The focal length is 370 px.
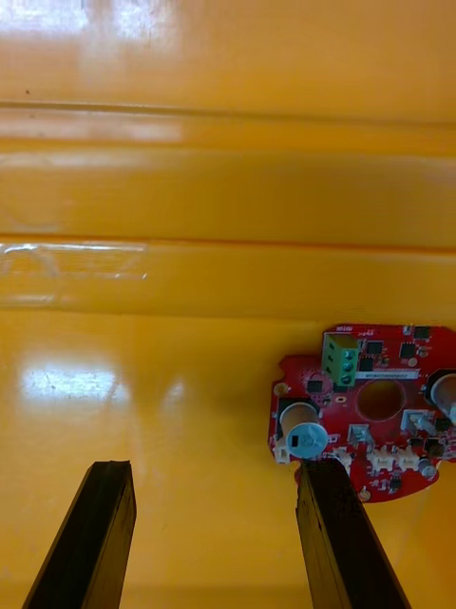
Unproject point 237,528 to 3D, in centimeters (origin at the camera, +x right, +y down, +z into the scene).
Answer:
(1.0, 12.8, 20.4)

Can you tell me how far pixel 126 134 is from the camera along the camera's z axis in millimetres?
112

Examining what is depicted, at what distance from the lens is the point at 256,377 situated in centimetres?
15.8

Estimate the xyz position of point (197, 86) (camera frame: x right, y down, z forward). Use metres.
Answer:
(-0.006, -0.062, 0.110)

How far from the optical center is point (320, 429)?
13.9 centimetres

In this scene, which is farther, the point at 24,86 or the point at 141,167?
the point at 24,86

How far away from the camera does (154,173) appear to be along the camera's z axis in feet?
0.196

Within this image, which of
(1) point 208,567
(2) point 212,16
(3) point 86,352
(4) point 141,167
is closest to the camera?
(4) point 141,167

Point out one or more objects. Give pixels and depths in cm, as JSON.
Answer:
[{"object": "board", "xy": [375, 420], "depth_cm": 15.7}]

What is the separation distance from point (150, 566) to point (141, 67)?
0.830 feet

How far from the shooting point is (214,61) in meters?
0.107

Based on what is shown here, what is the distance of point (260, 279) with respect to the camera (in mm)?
68

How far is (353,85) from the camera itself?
0.362 ft

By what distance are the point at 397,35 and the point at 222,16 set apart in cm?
5.0

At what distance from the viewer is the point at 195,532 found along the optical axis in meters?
0.205

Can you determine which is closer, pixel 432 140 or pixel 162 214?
pixel 162 214

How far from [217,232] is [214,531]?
199 mm

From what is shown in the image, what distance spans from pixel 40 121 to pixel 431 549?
10.38 inches
